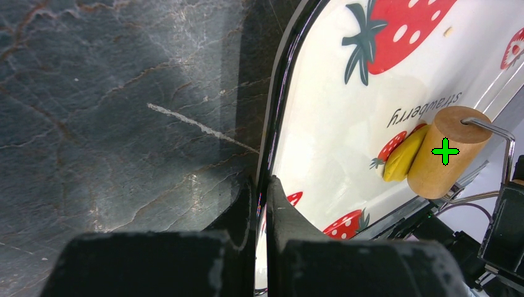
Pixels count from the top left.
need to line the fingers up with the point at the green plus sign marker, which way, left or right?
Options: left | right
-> right
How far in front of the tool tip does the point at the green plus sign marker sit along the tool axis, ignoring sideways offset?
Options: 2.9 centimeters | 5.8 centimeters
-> 5.8 centimeters
